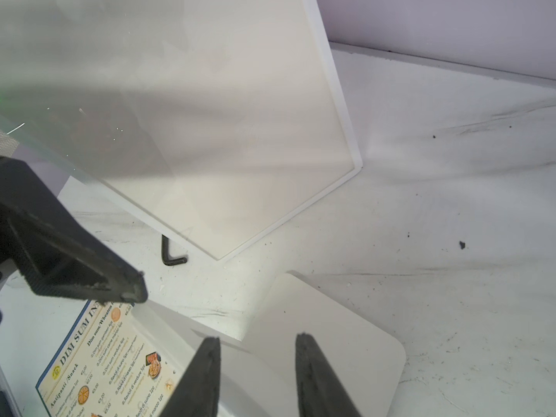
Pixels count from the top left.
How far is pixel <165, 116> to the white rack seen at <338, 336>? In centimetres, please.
27.0
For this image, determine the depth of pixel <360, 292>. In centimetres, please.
30.2
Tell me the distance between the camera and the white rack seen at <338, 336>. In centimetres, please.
29.5
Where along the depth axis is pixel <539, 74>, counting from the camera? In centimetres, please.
32.1
